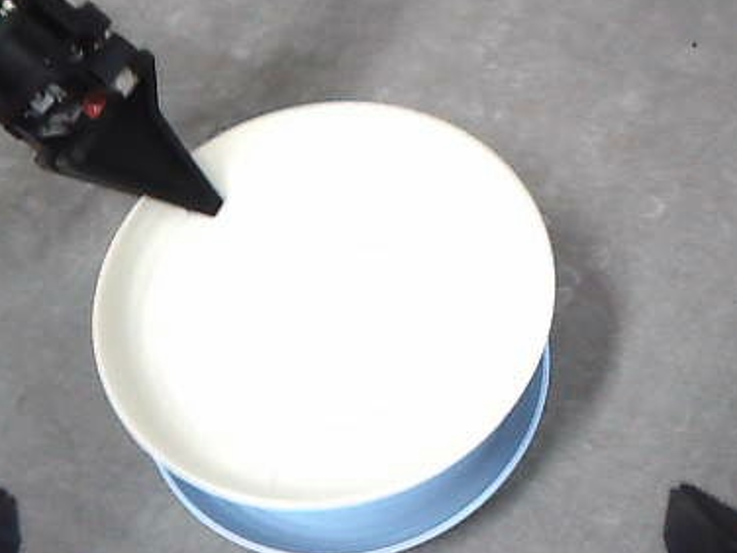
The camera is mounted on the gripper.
The white plate has a width of 19 centimetres.
The camera depth at the white plate is 39 centimetres.
